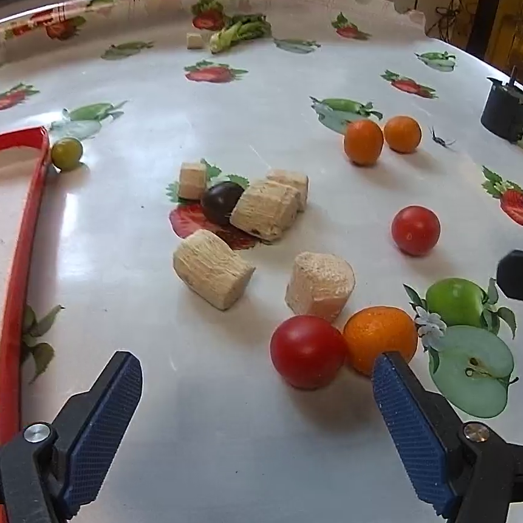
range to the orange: 155 mm
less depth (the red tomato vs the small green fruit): The red tomato
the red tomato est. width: 33 mm
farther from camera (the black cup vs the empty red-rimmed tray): The black cup
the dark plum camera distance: 219 mm
